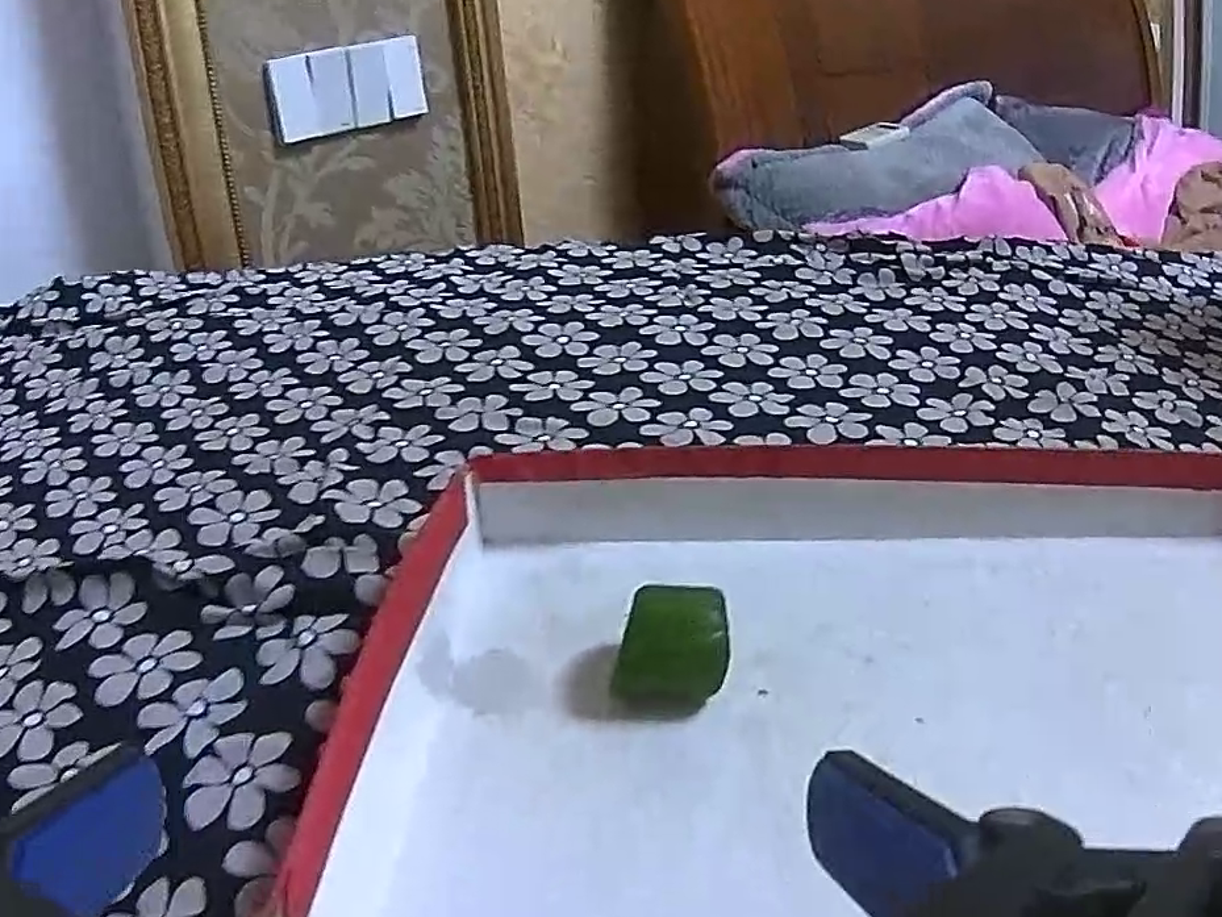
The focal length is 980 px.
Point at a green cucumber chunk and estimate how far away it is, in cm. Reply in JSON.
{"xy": [670, 651], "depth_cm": 25.8}
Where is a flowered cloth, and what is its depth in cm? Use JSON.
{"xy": [124, 497], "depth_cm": 42.0}
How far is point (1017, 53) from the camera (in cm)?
149.9
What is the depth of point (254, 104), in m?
0.894
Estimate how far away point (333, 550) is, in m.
0.332
